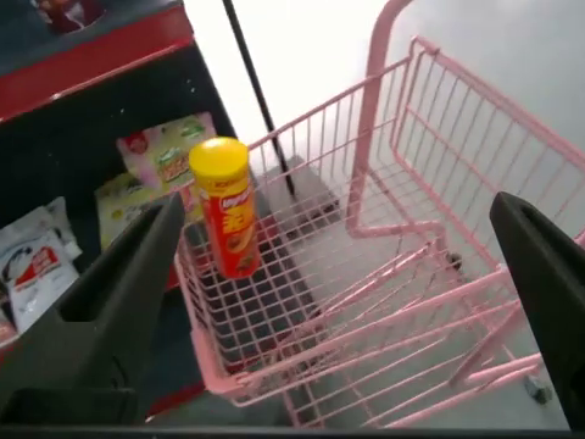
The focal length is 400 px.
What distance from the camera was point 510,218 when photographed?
0.115 metres

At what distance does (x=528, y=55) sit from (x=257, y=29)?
138.2cm

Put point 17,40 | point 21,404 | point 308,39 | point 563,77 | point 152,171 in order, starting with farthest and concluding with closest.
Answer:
point 308,39 → point 563,77 → point 152,171 → point 17,40 → point 21,404

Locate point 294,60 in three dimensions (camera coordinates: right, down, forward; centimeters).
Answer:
(1.4, -81.6, 207.7)

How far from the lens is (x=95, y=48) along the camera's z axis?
1.475ft

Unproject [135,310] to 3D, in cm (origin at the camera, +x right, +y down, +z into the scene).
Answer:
(-3.5, 2.1, 9.2)

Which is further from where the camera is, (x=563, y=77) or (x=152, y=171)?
(x=563, y=77)

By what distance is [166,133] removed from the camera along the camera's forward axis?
2.300 ft

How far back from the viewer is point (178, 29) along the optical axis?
0.466 m

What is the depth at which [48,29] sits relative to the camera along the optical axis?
484 mm

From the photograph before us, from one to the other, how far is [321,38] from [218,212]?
1.919m

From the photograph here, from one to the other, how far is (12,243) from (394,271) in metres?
0.885

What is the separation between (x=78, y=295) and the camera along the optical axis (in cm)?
8.7

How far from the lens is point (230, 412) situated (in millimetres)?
1044

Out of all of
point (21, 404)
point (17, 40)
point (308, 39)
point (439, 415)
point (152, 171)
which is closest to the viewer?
point (21, 404)

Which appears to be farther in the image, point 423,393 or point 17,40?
point 423,393

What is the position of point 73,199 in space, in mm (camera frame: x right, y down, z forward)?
(-481, -44, 908)

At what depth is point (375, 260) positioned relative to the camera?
123.2 cm

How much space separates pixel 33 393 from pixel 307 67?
2.120m

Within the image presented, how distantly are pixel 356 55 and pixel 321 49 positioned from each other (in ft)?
0.642

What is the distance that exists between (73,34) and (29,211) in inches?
22.52

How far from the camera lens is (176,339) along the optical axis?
107.7cm

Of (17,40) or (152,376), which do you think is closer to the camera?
(17,40)
